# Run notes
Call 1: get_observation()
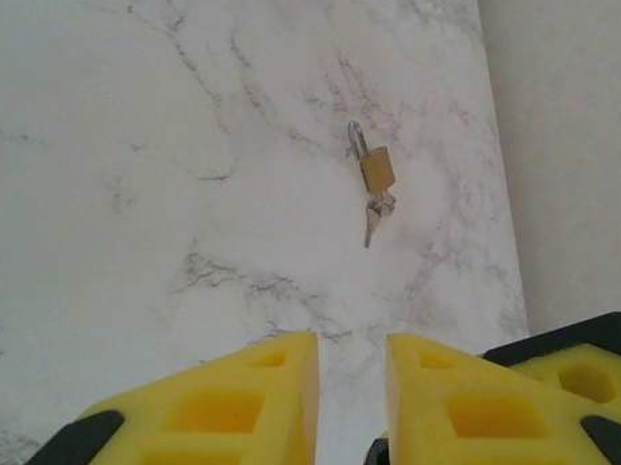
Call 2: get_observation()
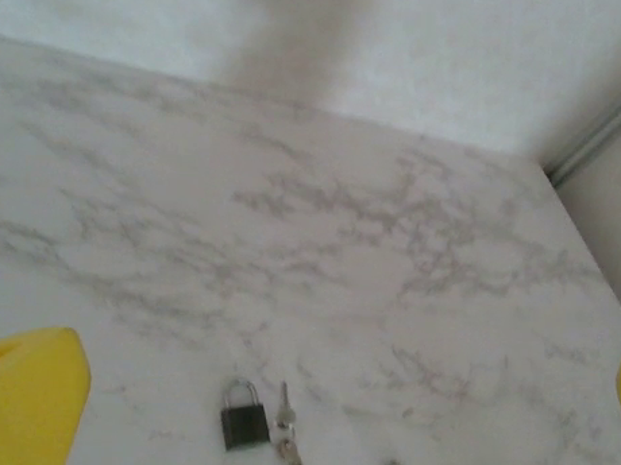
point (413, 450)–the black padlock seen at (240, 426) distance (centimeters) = 16
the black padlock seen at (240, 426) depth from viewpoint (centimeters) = 39
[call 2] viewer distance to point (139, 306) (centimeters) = 43
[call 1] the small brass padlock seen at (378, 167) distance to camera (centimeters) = 33
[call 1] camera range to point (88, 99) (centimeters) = 17
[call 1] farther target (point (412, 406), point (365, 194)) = point (365, 194)
